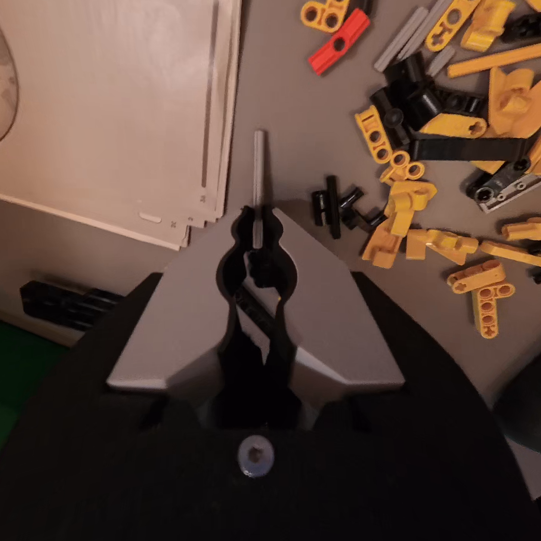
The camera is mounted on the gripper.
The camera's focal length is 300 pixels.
Input: Which is nearest the camera out of point (125, 128) and point (47, 215)?
Output: point (125, 128)
Input: Give the depth of point (106, 3) relative to the camera. [inches] Number only.
Output: 4.4
Input: From where the camera stands, is point (262, 325) or point (216, 345) closer?
Output: point (216, 345)
Input: Point (265, 26) — depth in inches? Number only.
Output: 4.5
